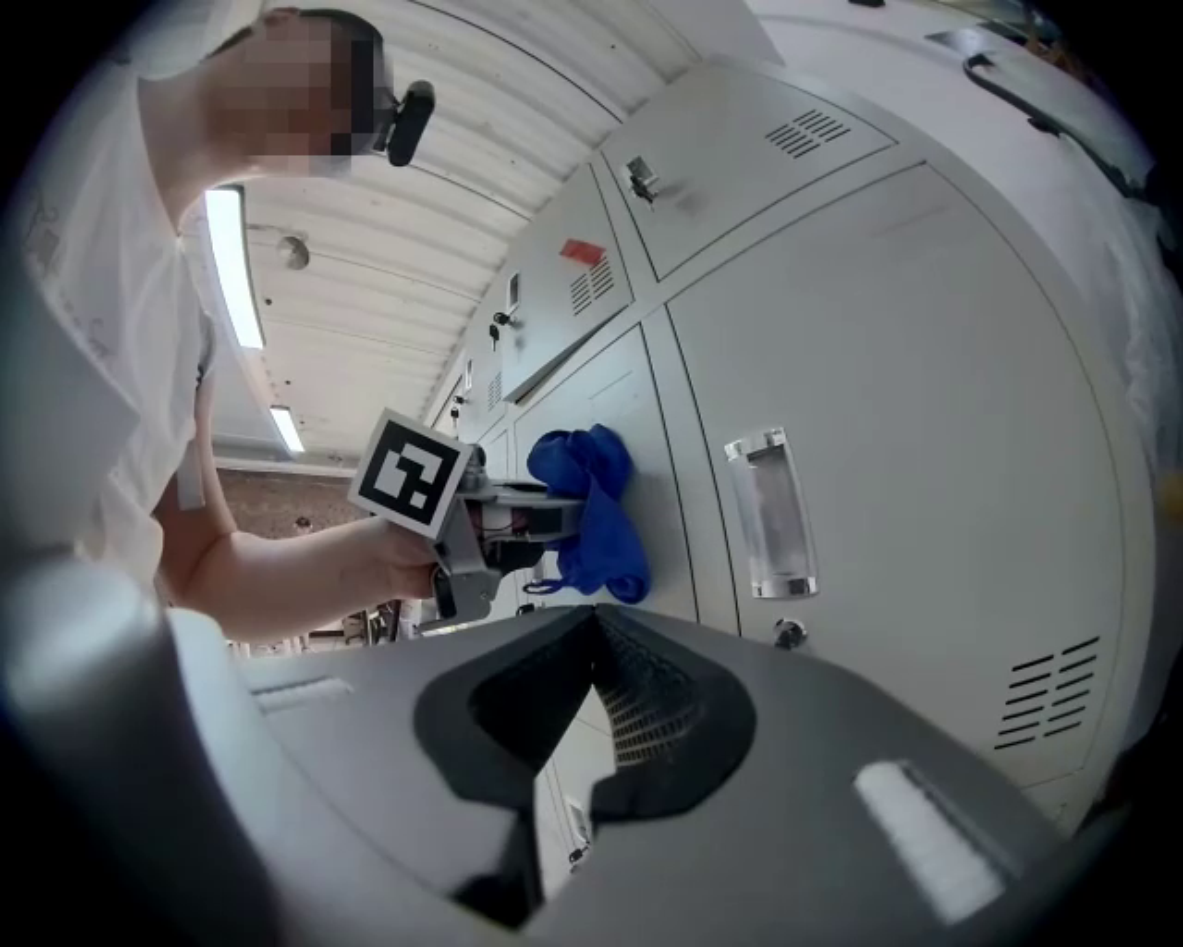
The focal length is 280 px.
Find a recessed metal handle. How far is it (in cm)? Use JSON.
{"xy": [782, 563], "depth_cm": 15.0}
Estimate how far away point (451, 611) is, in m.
0.19
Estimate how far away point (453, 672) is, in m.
0.06
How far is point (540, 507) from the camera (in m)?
0.20
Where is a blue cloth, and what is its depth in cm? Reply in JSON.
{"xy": [588, 465], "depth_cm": 22.6}
